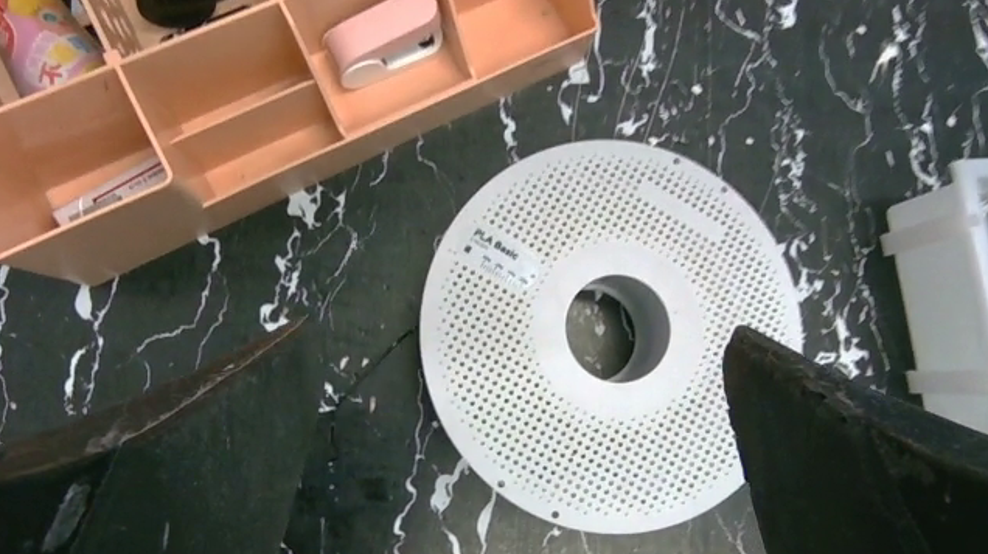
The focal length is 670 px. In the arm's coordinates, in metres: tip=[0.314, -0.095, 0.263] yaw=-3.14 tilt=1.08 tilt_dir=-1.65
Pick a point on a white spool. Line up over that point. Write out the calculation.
White spool: pixel (692, 252)
Going straight down, the gripper lands at: (464, 368)
Error right in the image ≈ 0.117 m
Error up in the image ≈ 0.062 m
Image right, in the arm's axes = (cos(yaw), sin(yaw)) = (cos(-3.14), sin(-3.14)) = (-1.000, -0.002)
Image up, in the arm's axes = (-sin(yaw), cos(yaw)) = (0.002, -1.000)
Move = error right × image right + error up × image up = 0.117 × (-1.000, -0.002) + 0.062 × (0.002, -1.000) = (-0.117, -0.062) m
Target = tip + move = (0.314, -0.095) + (-0.117, -0.062) = (0.197, -0.157) m
Distance to move = √((-0.117)² + (-0.062)²) = 0.132 m
Lined up already (within 0.02 m)? 0.132 ≥ 0.02, so no
